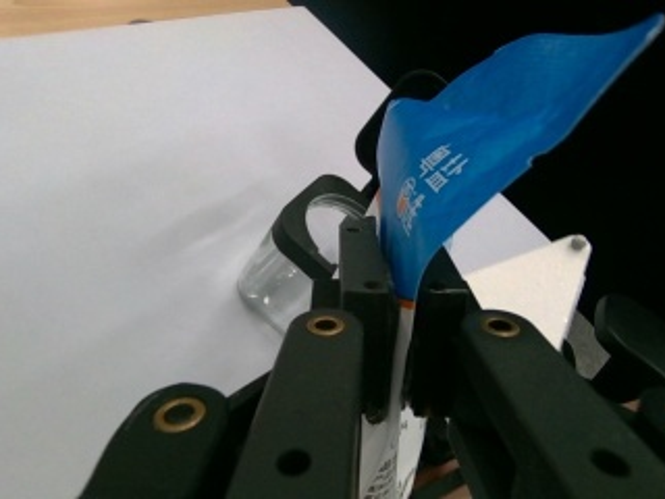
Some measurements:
I'd like the distance from the camera to the surface at (46, 362).
Answer:
~23.2 centimetres
how far the surface at (46, 362) from the surface at (514, 223)
Answer:
~48.9 centimetres
Depth estimate for the surface at (514, 223), please.
Answer:
~54.2 centimetres
Estimate the real-world distance between the surface at (321, 25) and the surface at (169, 144).
Answer:
~34.2 centimetres
Of the surface at (321, 25) and the surface at (150, 298), which sits deeper in the scene?
Answer:
The surface at (321, 25)
Depth estimate for the surface at (169, 144), please.
Answer:
~35.3 centimetres
I'm wondering how far the surface at (250, 327) is from the surface at (150, 298).
Answer:
~6.5 centimetres
Which one is deeper in the image, the surface at (250, 327) or the surface at (350, 385)?
Answer:
The surface at (250, 327)
